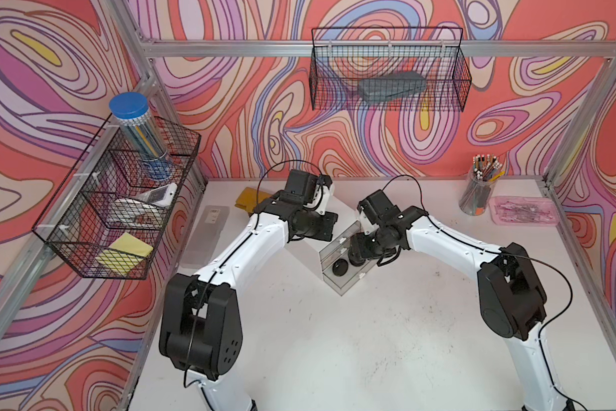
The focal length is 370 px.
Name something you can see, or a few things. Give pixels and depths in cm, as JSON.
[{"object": "blue lid pencil jar", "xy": [132, 111], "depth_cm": 71.1}, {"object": "white item in left basket", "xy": [163, 196], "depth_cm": 74.2}, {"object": "pink transparent pencil case", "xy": [505, 210], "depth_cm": 113.3}, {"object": "yellow sticky notes", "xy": [126, 252], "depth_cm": 63.7}, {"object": "dark object in back basket", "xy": [403, 82], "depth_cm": 89.2}, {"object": "clear plastic box", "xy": [214, 217], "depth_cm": 109.0}]
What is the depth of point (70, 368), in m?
0.707
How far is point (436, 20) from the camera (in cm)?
89.3
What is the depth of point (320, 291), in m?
0.967
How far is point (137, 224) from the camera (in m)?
0.764
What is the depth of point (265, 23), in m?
0.892
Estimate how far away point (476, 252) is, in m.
0.599
